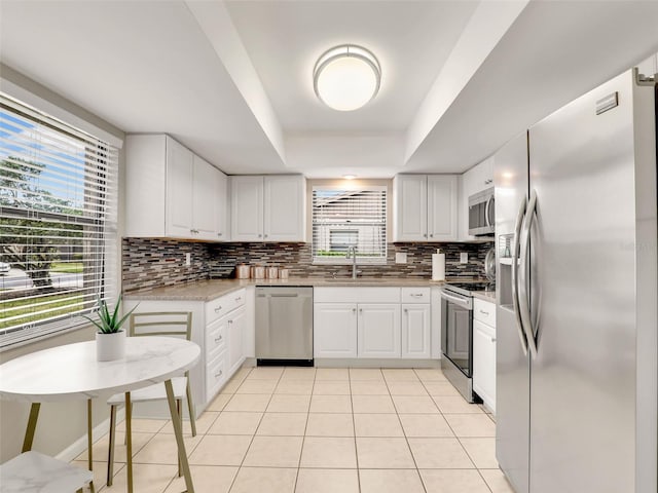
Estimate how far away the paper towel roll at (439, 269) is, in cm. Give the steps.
Endpoints: (438, 252), (438, 281)
Actual span ≈ 32.3 cm
Span in pixels = 281 - 252 = 29 px
Focal length ≈ 360 px
Depth = focal length × actual span / span in pixels = 360 × 32.3 / 29 = 401.0 cm
